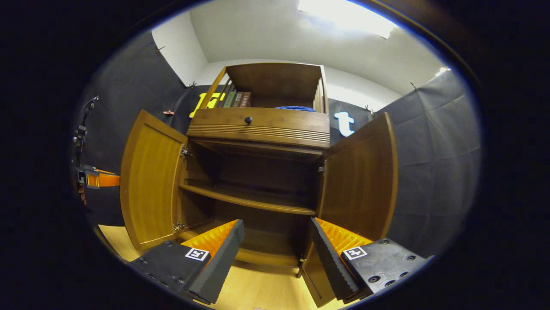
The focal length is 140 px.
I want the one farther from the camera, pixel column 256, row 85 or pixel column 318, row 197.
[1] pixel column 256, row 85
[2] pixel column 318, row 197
1
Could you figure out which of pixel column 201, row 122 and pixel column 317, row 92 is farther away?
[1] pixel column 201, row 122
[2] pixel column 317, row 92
2
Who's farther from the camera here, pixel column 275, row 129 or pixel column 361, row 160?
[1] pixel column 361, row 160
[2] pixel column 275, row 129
2
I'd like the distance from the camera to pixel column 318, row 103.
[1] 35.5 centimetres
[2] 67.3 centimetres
2
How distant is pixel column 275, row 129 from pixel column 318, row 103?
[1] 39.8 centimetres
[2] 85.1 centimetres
1
